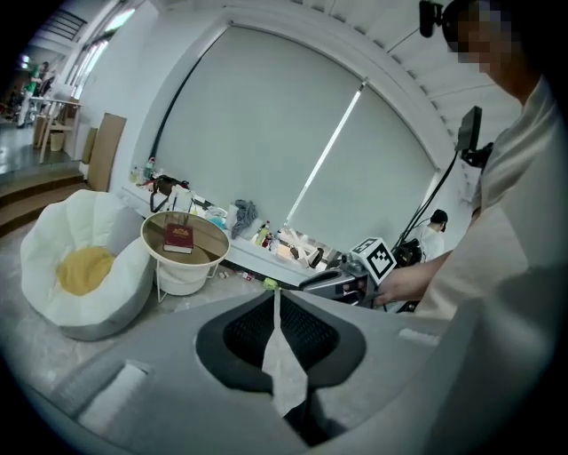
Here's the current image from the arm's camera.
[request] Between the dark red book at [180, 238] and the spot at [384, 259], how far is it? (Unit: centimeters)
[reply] 93.6 cm.
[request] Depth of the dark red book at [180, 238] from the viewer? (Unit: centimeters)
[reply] 68.5 cm.
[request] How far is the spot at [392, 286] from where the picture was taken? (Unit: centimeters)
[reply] 21.4 cm.
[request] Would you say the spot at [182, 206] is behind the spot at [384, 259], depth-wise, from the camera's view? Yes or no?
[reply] Yes.
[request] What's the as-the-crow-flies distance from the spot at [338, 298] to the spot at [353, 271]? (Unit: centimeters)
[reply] 5.7 cm.
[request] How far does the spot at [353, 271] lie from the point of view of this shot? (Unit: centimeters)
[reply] 22.8 cm.
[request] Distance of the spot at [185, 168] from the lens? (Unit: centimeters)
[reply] 121.5 cm.
